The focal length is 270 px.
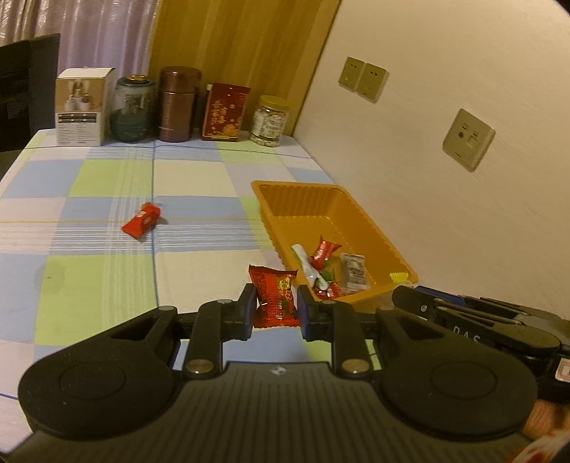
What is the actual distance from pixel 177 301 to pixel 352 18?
82.5cm

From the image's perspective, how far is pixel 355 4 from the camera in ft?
1.823

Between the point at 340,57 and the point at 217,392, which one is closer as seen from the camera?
the point at 217,392

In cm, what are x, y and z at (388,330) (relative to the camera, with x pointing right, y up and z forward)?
(3.7, -3.6, 7.9)

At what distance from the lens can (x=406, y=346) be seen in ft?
0.213

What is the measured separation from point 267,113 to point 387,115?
339mm

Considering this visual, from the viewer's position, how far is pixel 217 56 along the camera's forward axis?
2.051ft

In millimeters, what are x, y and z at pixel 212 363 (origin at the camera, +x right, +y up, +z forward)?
(-17, -37, 63)

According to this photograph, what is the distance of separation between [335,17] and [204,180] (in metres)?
0.660

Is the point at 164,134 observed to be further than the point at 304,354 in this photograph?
Yes

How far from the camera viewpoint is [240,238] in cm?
45.2

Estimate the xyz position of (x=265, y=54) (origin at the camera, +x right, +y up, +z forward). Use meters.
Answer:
(-0.035, 0.504, 0.670)

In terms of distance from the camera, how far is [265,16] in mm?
582

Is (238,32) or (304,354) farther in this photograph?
(238,32)

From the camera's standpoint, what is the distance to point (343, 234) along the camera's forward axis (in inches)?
21.05

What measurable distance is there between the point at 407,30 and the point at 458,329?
0.627 m

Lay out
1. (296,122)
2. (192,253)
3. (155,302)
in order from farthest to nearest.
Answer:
(296,122)
(192,253)
(155,302)

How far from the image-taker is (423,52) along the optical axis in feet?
1.354

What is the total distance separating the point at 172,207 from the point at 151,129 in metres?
0.323

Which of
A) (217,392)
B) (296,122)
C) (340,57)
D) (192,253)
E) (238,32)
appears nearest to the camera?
(217,392)

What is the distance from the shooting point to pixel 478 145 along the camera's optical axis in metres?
0.347

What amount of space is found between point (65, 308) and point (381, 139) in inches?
26.59

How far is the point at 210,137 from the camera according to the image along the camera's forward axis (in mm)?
698
